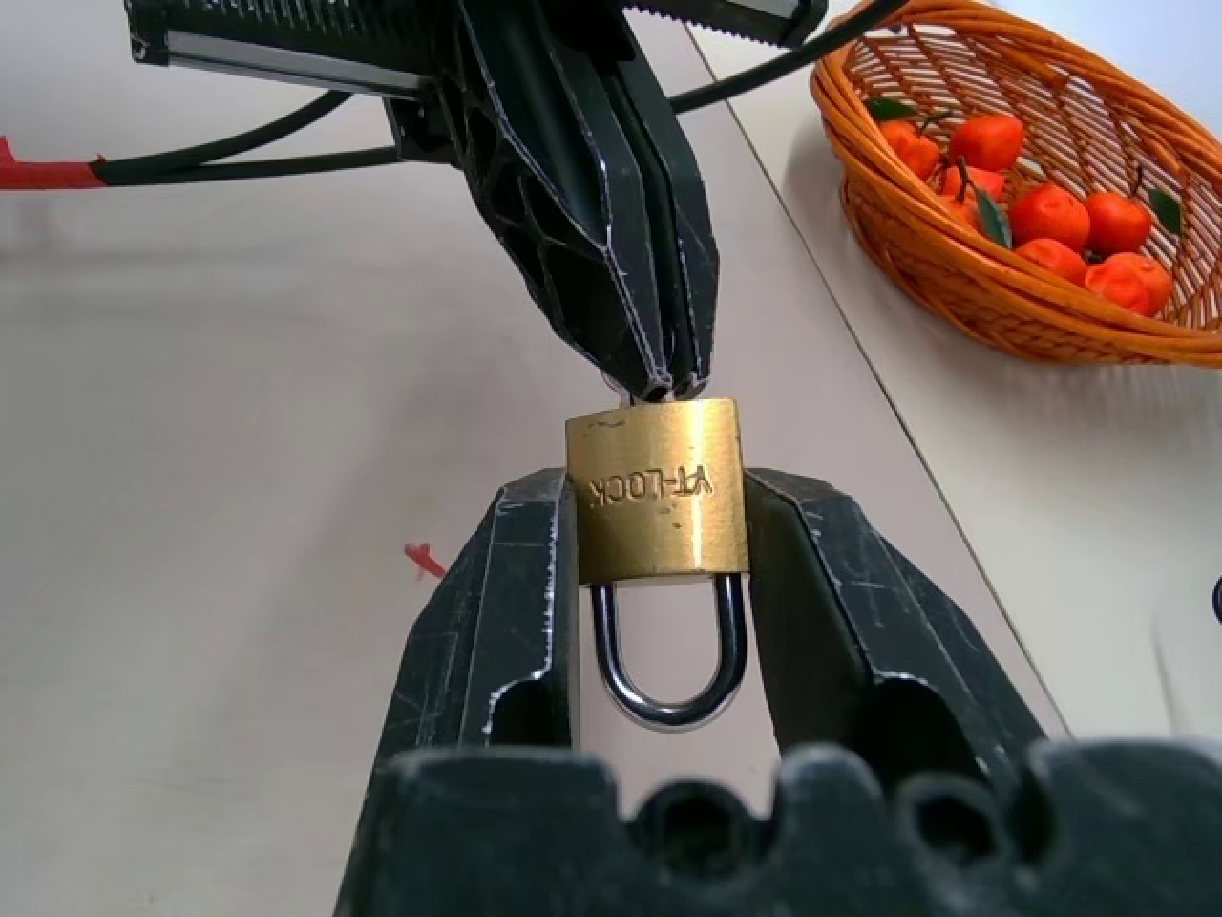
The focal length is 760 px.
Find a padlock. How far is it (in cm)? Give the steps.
Position in the image: (655, 469)
Opposite edges: (649, 406), (677, 728)
Size in pixels = sqrt((677 - 649)**2 + (728 - 406)**2) = 323 px
True size ~ 4.3 cm
Distance = focal length * true size / size in pixels = 760 * 4.3 / 323 = 10.1 cm
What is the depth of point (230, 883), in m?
0.171
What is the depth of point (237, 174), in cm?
28.0
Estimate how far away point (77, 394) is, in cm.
22.3
